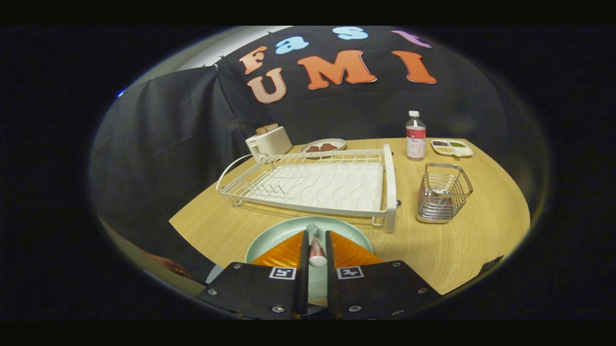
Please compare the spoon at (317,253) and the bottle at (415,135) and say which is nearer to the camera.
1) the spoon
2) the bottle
1)
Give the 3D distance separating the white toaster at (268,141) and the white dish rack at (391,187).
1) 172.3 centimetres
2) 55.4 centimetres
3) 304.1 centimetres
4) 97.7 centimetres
2)
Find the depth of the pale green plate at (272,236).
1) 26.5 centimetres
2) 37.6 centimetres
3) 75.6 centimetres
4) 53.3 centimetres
1)
